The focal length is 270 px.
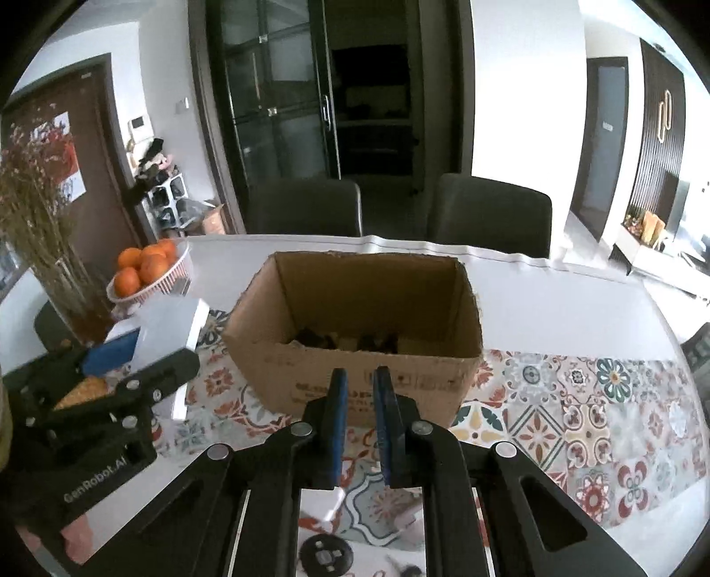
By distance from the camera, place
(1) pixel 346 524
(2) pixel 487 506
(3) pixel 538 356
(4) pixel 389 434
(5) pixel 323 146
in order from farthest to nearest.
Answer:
1. (5) pixel 323 146
2. (3) pixel 538 356
3. (1) pixel 346 524
4. (4) pixel 389 434
5. (2) pixel 487 506

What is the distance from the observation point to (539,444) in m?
0.259

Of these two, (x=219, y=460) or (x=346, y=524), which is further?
(x=346, y=524)

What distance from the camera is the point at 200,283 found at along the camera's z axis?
568 mm

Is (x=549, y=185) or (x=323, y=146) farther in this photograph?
(x=323, y=146)

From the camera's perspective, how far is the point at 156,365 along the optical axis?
0.351ft

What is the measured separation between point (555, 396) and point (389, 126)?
5.253 feet

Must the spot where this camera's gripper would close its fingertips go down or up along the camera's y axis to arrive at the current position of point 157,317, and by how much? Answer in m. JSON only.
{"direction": "up", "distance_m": 0.029}

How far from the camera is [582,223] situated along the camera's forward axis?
2357 mm

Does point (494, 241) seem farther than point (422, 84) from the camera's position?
No

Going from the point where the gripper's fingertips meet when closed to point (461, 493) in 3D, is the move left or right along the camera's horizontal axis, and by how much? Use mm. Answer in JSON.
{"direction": "right", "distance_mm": 24}

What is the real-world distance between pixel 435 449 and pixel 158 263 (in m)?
0.612

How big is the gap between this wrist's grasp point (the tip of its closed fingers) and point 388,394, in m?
0.032

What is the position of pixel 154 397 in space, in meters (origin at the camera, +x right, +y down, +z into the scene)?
(-0.095, 0.043, 0.096)

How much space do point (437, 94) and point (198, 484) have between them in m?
1.651

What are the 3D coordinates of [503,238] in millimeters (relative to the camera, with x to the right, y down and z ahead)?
(416, -194, 691)

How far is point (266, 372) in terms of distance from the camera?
0.826 feet

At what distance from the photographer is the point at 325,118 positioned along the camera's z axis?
4.025 ft

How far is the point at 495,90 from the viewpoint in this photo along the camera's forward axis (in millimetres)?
845

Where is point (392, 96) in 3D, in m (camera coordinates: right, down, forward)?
(0.189, -1.183, 1.210)

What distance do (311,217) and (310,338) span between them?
439 millimetres

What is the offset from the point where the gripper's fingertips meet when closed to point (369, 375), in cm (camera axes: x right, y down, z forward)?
(0.8, 2.1, 9.2)

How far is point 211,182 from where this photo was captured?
5.034 ft

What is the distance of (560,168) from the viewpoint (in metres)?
0.988

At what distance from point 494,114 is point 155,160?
2107mm

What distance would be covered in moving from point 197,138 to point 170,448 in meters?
1.838

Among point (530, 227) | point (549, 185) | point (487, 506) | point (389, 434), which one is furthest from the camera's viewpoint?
point (549, 185)
